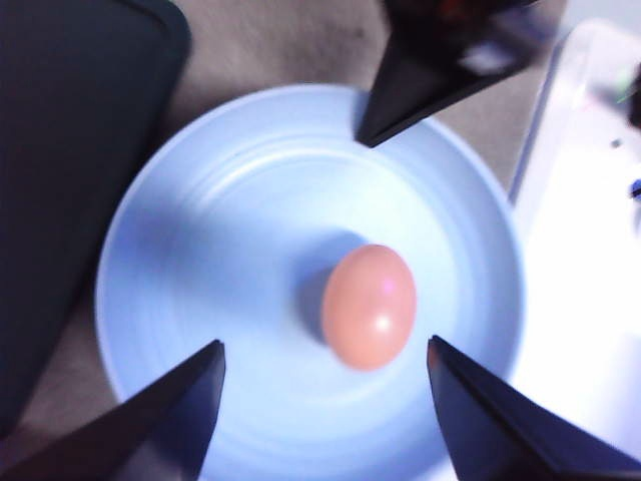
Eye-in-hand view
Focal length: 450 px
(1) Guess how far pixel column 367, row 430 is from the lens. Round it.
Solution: approximately 10 inches
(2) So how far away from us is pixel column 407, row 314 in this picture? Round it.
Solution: approximately 9 inches
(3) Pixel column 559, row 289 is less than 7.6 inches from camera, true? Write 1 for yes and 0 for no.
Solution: 0
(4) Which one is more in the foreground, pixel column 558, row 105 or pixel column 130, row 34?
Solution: pixel column 130, row 34
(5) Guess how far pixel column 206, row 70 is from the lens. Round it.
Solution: approximately 11 inches
